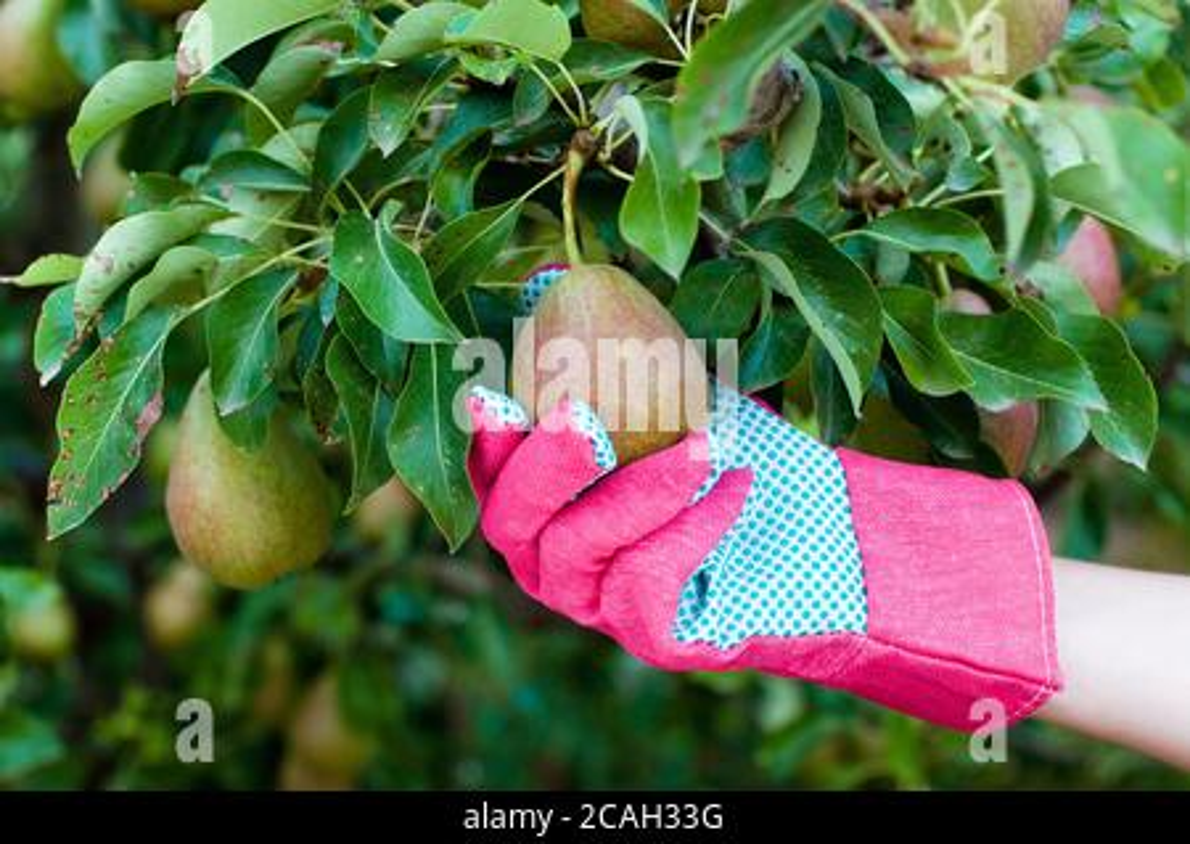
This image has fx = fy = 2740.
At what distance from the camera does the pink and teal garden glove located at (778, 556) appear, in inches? Depth: 37.2 in.
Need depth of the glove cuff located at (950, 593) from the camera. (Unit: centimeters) The glove cuff located at (950, 593) sits about 94.4 cm away.
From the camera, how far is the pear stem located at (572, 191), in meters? About 0.923 m.
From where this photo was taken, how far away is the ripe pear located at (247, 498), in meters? Roughly 1.020 m from the viewpoint.
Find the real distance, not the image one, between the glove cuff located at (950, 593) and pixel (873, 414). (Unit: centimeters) Somewhere around 10.9 cm.
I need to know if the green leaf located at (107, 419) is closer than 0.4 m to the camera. No
